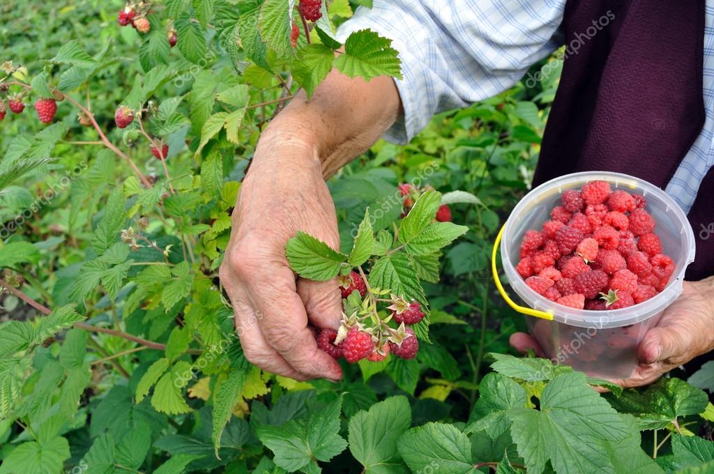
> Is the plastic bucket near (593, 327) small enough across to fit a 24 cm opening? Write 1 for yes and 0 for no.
1
